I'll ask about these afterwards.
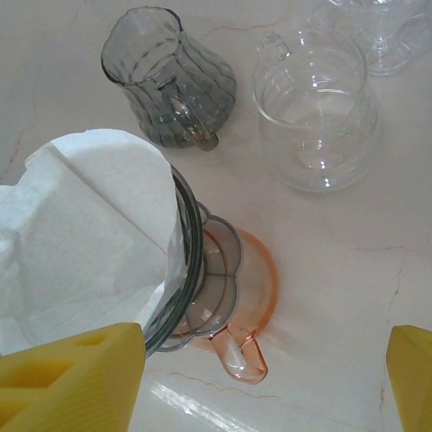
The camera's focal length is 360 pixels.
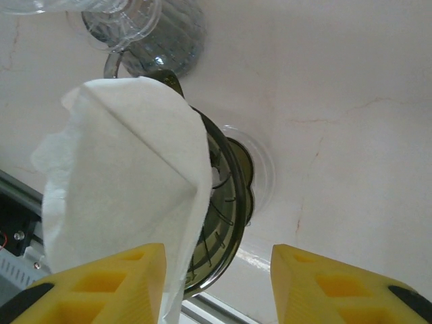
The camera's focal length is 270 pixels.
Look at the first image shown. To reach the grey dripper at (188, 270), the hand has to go left.
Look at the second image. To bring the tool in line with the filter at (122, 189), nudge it left.
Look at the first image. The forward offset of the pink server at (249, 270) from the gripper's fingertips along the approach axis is 183 mm.
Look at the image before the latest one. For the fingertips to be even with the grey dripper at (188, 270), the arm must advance 51 mm.
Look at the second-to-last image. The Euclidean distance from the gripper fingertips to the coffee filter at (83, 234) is 124 mm.
